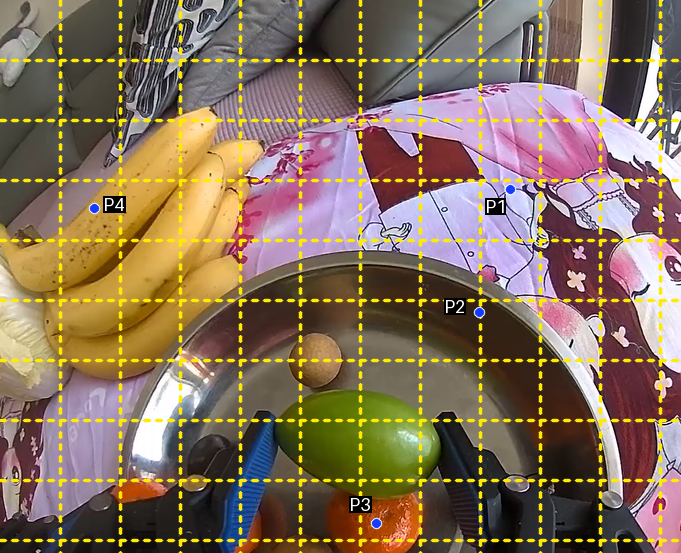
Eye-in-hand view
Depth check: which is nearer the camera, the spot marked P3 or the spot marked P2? the spot marked P3
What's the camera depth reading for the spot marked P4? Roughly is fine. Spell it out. sixteen centimetres
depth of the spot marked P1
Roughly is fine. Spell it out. twenty-one centimetres
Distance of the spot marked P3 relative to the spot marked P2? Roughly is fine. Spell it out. ten centimetres
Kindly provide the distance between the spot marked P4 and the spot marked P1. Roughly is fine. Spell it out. twenty-seven centimetres
